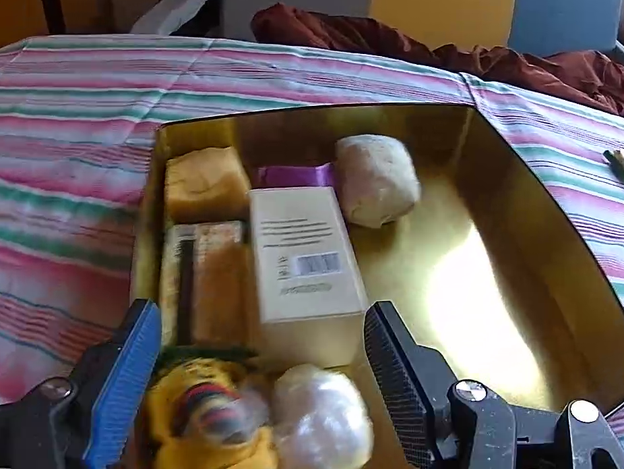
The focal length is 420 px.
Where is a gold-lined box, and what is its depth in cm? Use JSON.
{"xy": [554, 239], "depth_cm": 23.6}
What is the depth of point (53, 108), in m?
0.429
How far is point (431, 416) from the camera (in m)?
0.069
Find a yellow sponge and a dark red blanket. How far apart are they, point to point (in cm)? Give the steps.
Yellow sponge: pixel (205, 183), depth ≈ 28.1 cm
Dark red blanket: pixel (500, 63), depth ≈ 48.8 cm
Gap in the image plane ≈ 41.2 cm
Depth gap = 48.8 - 28.1 = 20.7 cm
Distance = √(gap in the image plane² + depth gap²) = √(41.2² + 20.7²) = 46.1 cm
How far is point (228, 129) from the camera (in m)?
0.318
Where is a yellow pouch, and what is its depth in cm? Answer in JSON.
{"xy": [207, 428], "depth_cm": 14.1}
